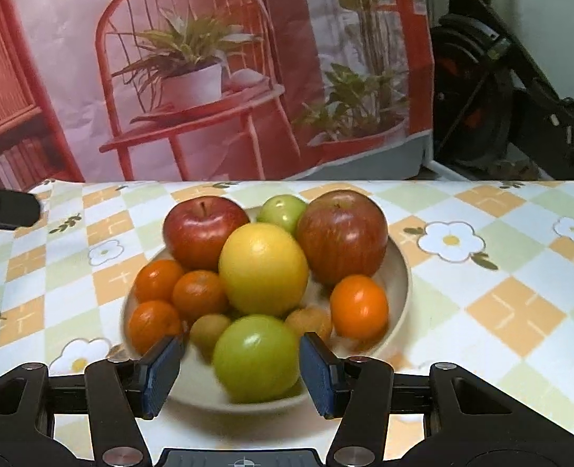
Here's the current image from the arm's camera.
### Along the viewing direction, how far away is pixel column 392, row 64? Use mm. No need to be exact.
1017 mm

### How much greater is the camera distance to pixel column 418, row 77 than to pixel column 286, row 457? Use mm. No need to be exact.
1012 mm

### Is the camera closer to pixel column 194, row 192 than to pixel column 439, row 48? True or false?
true

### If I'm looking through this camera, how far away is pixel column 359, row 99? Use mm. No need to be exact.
1034 mm

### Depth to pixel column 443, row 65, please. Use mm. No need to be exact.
1109 mm

